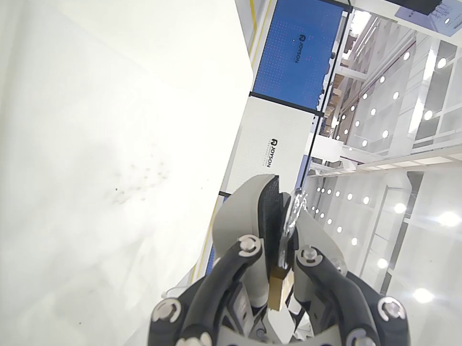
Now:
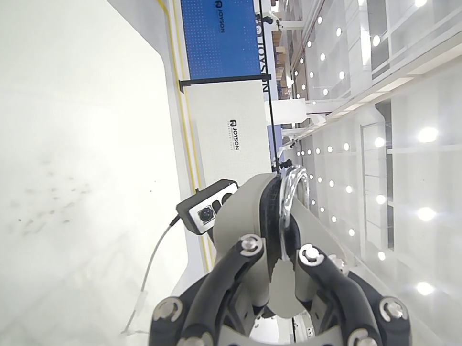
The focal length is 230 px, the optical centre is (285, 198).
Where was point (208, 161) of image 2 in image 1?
[238, 168]
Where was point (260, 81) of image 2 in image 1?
[312, 115]
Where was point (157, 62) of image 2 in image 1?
[249, 79]
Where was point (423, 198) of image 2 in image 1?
[424, 278]
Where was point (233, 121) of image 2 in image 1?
[274, 141]
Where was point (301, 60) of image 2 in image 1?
[352, 108]
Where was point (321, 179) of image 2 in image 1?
[331, 222]
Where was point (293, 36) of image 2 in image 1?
[352, 85]
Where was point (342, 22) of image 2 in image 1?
[402, 88]
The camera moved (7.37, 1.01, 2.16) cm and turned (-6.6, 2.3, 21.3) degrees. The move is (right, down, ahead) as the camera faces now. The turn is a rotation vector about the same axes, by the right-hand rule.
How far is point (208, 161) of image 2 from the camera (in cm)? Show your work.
In image 1: (238, 168)
Lens distortion: small
Without the rotation = (238, 168) rotated by (6.6, -2.3, -21.3) degrees = (215, 162)
Parallax in x = 215 - 208 = 7 px, too small to triangulate
Depth ≈ 303.4 cm
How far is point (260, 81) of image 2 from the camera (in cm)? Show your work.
In image 1: (312, 115)
Lens distortion: small
Without the rotation = (312, 115) rotated by (6.6, -2.3, -21.3) degrees = (265, 82)
Parallax in x = 265 - 260 = 5 px, too small to triangulate
Depth ≈ 286.7 cm
